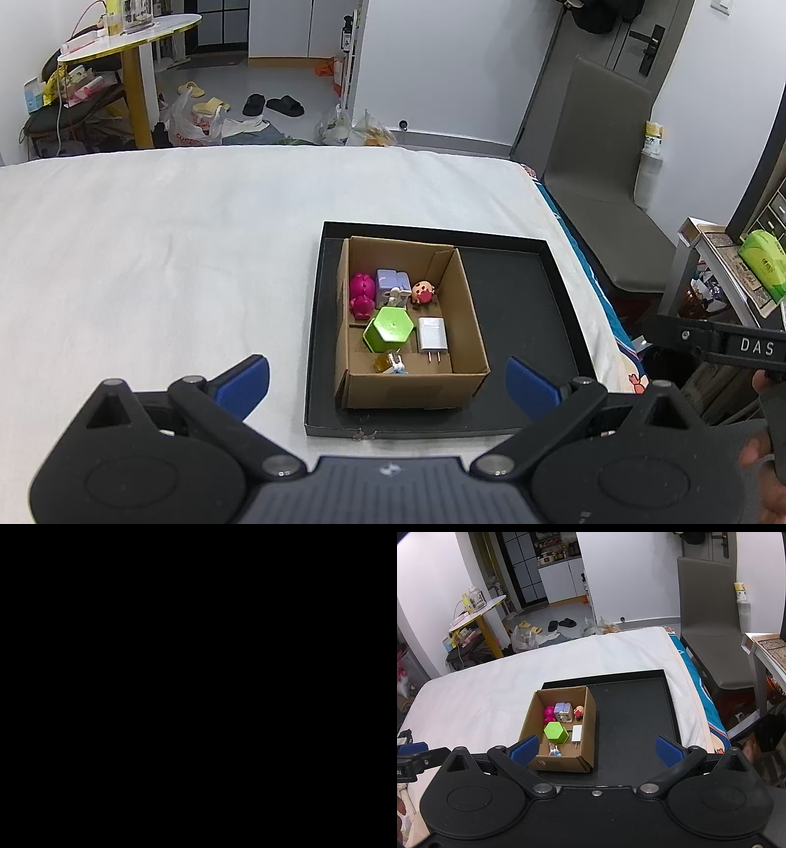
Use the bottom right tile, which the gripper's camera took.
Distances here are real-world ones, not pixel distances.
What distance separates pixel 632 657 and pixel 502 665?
62.7cm

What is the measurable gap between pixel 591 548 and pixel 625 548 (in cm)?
28.7

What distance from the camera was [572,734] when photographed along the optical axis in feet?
1.440

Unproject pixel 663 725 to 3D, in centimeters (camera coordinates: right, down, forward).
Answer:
(16.9, 8.4, 43.9)

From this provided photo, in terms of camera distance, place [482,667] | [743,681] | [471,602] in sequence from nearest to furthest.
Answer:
[743,681] → [482,667] → [471,602]

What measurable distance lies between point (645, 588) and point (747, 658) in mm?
1175

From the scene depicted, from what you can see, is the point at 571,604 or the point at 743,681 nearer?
the point at 743,681

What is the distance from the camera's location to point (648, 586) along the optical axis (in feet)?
4.559

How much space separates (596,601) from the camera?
4.959ft

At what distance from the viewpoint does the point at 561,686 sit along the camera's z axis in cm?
60.5

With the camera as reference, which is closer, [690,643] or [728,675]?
[728,675]

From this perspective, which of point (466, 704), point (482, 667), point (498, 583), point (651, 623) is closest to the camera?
point (466, 704)

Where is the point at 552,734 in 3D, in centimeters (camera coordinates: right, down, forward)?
(-10.9, 10.0, 41.9)

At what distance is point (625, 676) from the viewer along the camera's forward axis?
56.0 centimetres

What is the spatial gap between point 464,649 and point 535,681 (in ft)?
4.073

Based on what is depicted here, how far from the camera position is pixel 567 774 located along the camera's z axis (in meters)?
0.398

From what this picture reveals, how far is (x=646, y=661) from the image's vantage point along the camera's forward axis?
0.624 m

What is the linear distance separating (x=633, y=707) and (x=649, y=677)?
4.89 inches

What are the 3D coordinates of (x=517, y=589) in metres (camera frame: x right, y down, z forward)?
(-1.463, -1.892, 2.707)

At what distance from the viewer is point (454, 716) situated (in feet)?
2.096

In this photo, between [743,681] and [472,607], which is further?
[472,607]

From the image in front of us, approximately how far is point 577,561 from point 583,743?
8.605 ft

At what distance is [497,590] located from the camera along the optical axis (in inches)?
94.10
